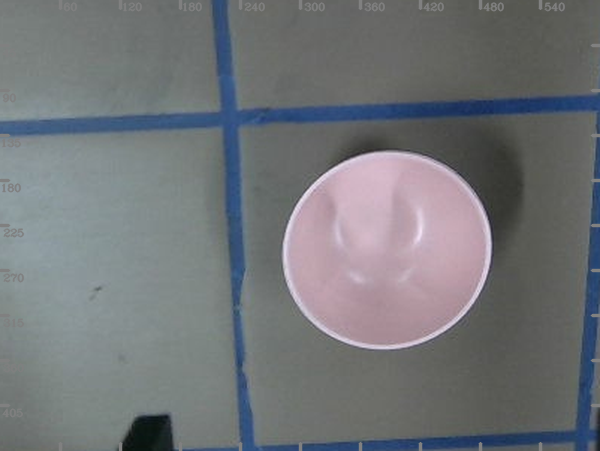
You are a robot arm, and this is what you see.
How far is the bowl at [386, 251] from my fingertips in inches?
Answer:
11.6 inches.
